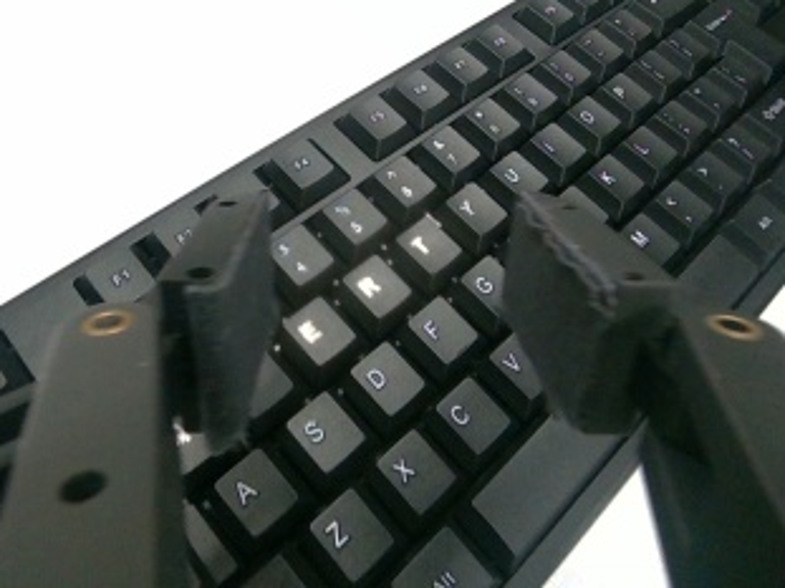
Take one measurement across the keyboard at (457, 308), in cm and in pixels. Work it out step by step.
Physical span: about 13.0 cm
Edge pixels: (337, 107), (585, 523)
Span in pixels = sqrt((585 - 337)^2 + (523 - 107)^2) = 484 px
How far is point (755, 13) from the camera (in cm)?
20.8
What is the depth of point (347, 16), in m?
0.22
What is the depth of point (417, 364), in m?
0.13
